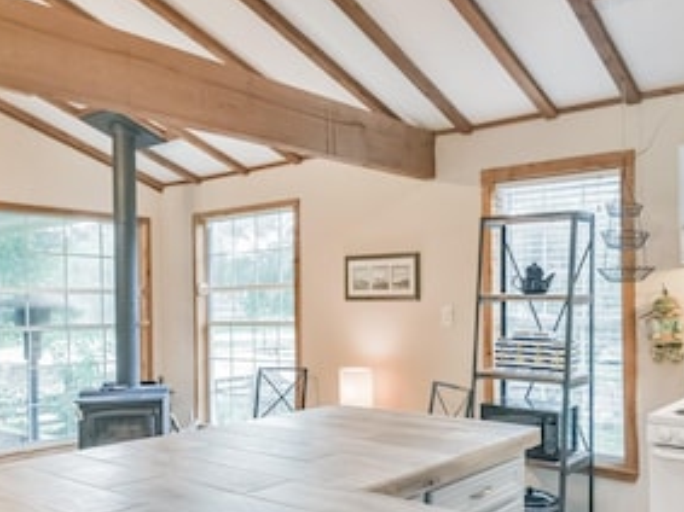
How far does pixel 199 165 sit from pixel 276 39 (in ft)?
7.98

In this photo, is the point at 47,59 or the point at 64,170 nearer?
the point at 47,59

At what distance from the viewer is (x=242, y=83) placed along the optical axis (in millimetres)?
3441

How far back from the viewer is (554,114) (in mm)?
3862

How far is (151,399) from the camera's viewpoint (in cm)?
494

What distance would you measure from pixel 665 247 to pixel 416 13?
1723mm

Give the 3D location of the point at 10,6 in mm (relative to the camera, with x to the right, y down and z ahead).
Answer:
(-1181, -900, 2803)

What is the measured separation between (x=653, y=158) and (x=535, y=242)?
867 mm

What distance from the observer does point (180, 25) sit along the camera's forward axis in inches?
161

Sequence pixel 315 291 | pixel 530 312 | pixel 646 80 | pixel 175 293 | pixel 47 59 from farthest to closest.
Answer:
pixel 175 293
pixel 315 291
pixel 530 312
pixel 646 80
pixel 47 59

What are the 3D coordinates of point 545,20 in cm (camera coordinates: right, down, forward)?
(97, -110, 320)

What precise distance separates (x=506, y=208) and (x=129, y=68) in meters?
2.23

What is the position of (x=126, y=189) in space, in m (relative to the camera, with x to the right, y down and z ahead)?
(-1.51, -0.45, 5.28)

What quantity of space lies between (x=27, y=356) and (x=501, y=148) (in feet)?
13.9

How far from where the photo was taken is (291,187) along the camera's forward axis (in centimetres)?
560

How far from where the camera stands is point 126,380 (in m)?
5.29

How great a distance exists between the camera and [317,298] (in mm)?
5349

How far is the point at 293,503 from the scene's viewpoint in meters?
1.43

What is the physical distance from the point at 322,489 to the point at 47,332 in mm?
5145

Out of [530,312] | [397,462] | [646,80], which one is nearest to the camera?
[397,462]

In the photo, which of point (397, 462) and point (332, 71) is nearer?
point (397, 462)

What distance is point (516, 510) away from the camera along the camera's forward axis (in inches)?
85.5
